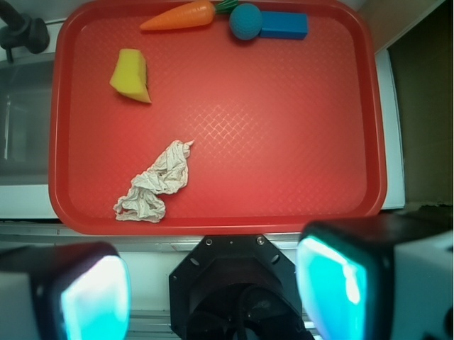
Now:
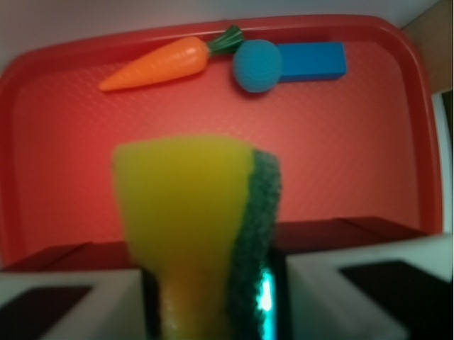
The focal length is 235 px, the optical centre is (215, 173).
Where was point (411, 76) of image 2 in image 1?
[359, 41]
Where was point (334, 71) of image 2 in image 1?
[299, 31]
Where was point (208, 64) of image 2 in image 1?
[214, 20]
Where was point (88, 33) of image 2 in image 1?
out of view
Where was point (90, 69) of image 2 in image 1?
[134, 18]
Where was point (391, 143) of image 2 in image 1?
[341, 86]
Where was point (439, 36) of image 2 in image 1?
[378, 10]
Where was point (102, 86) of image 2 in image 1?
[142, 26]
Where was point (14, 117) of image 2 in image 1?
[76, 43]
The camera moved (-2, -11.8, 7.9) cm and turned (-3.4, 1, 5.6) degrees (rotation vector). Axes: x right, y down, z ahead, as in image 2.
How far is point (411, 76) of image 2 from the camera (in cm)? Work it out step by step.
In image 1: (359, 41)
Lens distortion: too large to triangulate
Depth by eye: about 20.5 cm
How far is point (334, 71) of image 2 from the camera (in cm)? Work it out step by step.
In image 1: (299, 31)
Lens distortion: too large to triangulate
Depth by eye: about 19.5 cm
